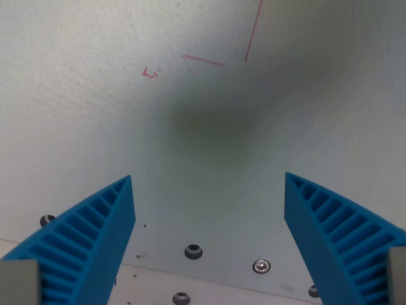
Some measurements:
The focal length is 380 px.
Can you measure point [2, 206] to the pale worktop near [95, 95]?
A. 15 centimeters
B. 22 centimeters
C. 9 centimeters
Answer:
A. 15 centimeters
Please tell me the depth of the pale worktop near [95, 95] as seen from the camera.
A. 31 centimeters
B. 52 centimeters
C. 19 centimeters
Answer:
A. 31 centimeters
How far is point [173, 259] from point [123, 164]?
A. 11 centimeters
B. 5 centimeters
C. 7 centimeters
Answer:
A. 11 centimeters
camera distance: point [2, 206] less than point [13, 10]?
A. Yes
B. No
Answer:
B. No
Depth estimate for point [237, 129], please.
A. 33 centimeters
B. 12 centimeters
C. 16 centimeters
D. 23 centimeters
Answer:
A. 33 centimeters
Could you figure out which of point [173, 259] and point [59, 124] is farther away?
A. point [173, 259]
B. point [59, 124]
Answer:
A. point [173, 259]
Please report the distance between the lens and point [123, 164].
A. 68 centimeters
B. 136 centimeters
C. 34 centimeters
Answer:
C. 34 centimeters
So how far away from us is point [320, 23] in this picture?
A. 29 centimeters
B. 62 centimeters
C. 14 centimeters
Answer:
A. 29 centimeters
